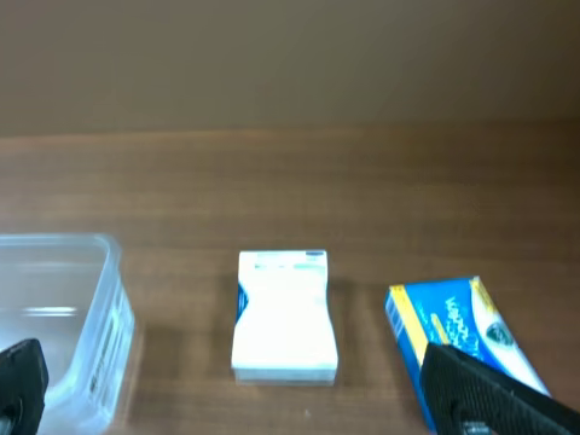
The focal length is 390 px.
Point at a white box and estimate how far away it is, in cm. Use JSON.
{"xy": [284, 348], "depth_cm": 29.7}
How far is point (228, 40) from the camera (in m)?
0.495
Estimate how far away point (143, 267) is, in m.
0.413
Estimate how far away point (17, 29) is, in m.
0.493
